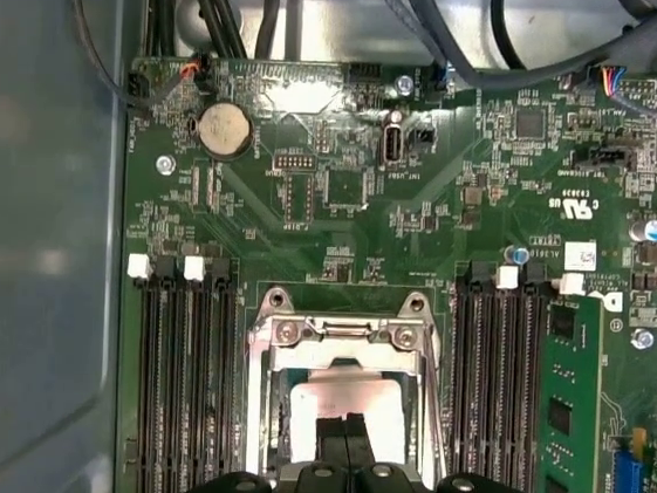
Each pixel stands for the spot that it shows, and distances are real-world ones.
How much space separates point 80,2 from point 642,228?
222mm

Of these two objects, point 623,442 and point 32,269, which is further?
point 623,442

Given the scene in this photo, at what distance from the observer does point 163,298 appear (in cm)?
18.0

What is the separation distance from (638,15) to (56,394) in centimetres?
24.9

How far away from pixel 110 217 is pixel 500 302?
155mm

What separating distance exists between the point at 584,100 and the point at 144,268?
18.6cm

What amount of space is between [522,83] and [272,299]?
129mm

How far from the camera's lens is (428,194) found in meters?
0.188

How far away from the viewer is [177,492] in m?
0.181

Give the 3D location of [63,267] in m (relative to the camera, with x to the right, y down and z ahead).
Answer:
(-0.085, 0.007, 0.145)

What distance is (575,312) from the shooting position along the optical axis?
167mm

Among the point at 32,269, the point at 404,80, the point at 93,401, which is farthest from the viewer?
the point at 404,80

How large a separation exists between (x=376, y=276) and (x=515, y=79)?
0.094 meters

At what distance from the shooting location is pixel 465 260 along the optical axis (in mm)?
188

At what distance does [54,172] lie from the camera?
13.9 centimetres

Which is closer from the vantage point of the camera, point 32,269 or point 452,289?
point 32,269

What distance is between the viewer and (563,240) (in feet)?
0.624

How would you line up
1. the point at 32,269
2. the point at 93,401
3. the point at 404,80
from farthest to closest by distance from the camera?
the point at 404,80 > the point at 93,401 > the point at 32,269

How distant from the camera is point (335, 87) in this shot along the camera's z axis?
0.614ft

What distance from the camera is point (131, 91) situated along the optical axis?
176mm

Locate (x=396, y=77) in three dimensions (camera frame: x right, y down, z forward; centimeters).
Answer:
(2.7, -6.8, 18.8)

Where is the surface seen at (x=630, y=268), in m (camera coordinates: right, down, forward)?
(0.123, 0.009, 0.191)
